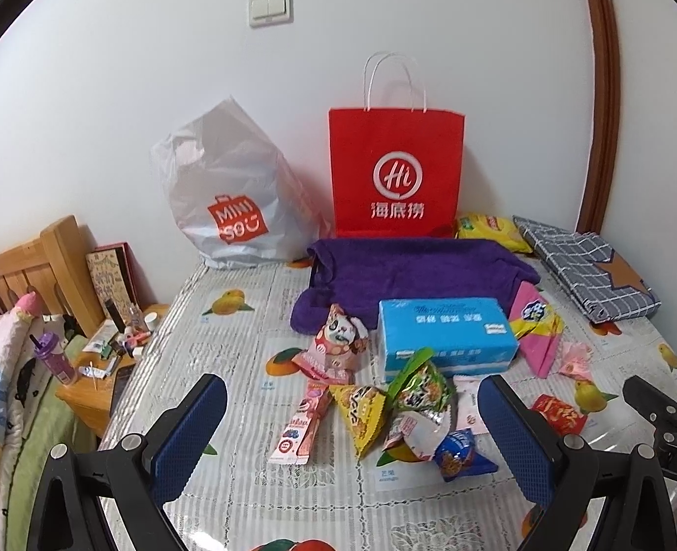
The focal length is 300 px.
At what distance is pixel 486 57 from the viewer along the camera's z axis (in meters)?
0.462

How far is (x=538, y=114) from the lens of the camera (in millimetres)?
515

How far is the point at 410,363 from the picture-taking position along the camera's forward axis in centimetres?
26.4

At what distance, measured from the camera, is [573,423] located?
0.216 meters

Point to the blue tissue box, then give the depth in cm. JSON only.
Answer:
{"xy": [444, 337], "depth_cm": 30.1}

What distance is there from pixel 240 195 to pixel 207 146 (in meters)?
0.104

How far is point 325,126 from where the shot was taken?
22.05 inches

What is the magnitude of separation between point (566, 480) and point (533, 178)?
750 millimetres

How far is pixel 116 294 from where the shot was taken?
2.269 feet

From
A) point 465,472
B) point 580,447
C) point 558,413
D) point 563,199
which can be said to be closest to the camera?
point 580,447

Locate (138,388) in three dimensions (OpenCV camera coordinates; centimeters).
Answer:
(-26.7, 14.4, 31.5)

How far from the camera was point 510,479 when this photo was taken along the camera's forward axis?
0.202m

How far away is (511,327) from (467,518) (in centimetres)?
23.8

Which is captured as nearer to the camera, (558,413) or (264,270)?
(558,413)

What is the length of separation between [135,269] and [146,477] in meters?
0.866

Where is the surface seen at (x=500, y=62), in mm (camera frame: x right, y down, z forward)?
(340, -469, 463)

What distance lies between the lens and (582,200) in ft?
1.995

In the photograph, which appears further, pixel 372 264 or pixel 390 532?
pixel 372 264
